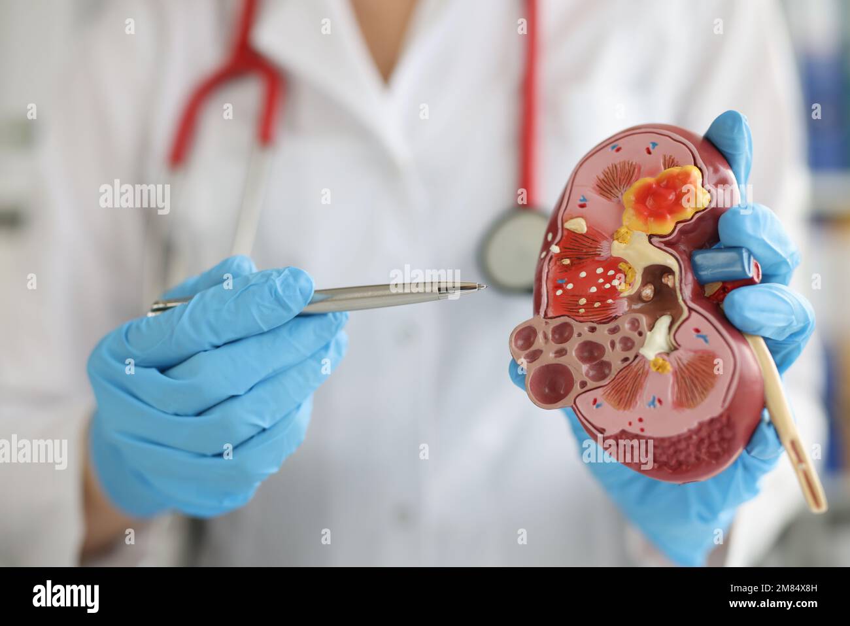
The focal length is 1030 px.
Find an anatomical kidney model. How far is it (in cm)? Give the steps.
Location: (643, 309)
Edge pixels: (622, 133), (663, 480)
Size in pixels = √((663 − 622)² + (480 − 133)²) = 349 px
True size ≈ 13.5 cm
Distance from the camera = focal length × true size ÷ size in pixels = 1030 × 13.5 ÷ 349 = 39.8 cm
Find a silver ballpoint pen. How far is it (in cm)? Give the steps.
Location: (362, 296)
Edge pixels: (148, 311), (484, 288)
Size in pixels = √((484 − 148)² + (311 − 288)²) = 337 px
True size ≈ 13.5 cm
Distance from the camera = focal length × true size ÷ size in pixels = 1030 × 13.5 ÷ 337 = 41.3 cm
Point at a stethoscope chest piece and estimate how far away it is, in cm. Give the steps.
Location: (513, 249)
Edge pixels: (501, 289), (527, 207)
Size in pixels = √((527 − 501)² + (289 − 207)²) = 86 px
True size ≈ 4.3 cm
Distance from the camera = focal length × true size ÷ size in pixels = 1030 × 4.3 ÷ 86 = 51.5 cm
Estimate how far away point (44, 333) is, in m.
0.57
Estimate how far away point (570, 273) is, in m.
0.41
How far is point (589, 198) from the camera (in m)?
0.41
